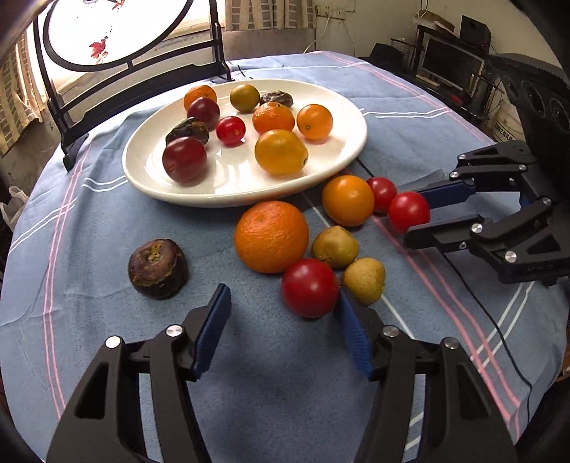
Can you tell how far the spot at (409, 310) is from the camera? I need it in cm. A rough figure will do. The distance from the camera to the spot at (409, 310) is 11 centimetres.
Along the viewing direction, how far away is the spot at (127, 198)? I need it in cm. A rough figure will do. The distance from the camera to the spot at (127, 198) is 18 centimetres.
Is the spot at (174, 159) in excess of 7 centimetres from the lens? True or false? True.
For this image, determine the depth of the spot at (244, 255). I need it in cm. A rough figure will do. Relative to the camera, the spot at (244, 255) sits at a depth of 12 centimetres.
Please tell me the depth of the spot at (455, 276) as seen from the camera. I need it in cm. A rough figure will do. Looking through the camera, the spot at (455, 276) is about 13 centimetres away.
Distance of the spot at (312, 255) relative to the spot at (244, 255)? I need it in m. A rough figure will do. The estimated distance from the spot at (312, 255) to the spot at (244, 255) is 0.04 metres.
